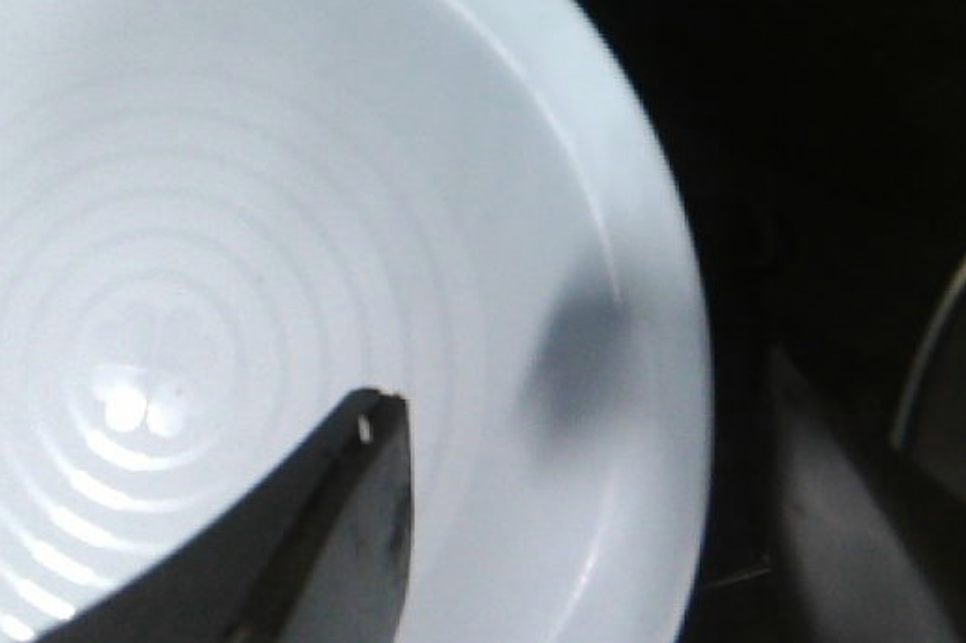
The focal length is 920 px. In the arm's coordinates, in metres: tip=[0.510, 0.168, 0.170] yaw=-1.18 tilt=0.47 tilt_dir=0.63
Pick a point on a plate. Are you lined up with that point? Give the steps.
Plate: at (308, 145)
Where the gripper would land: (599, 429)
Offset right in the picture: about -0.047 m
Offset up in the picture: about 0.044 m
Picture right, in the arm's axes = (cos(yaw), sin(yaw)) = (cos(-1.18), sin(-1.18)) = (0.381, -0.925)
Picture up, in the arm's axes = (-sin(yaw), cos(yaw)) = (0.925, 0.381)
Move = offset right * picture right + offset up * picture up = -0.047 * (0.381, -0.925) + 0.044 * (0.925, 0.381) = (0.023, 0.060) m
Goal = tip + move = (0.510, 0.168) + (0.023, 0.060) = (0.533, 0.228) m
Length of the move = sqrt(0.023^2 + 0.060^2) = 0.064 m
Lined up (within 0.02 m)? 0.064 >= 0.02, so no
